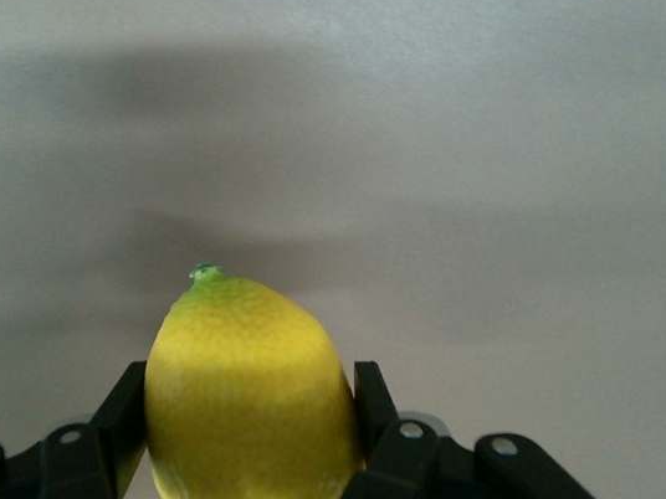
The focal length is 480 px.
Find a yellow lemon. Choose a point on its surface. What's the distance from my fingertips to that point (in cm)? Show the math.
Where the fingertips would meet: at (254, 377), depth ≈ 16.4 cm
Yellow lemon: at (251, 415), depth ≈ 11.7 cm
Ahead = object depth − fingertip depth = 11.7 − 16.4 = -4.7 cm
Right of the fingertips ≈ 0.2 cm
Down from the fingertips ≈ -0.8 cm
Distance = √(ahead² + right² + down²) = √((-4.7)² + 0.2² + (-0.8)²) = 4.8 cm
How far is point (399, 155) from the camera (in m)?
0.23
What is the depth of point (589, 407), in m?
0.28
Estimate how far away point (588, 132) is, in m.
0.23
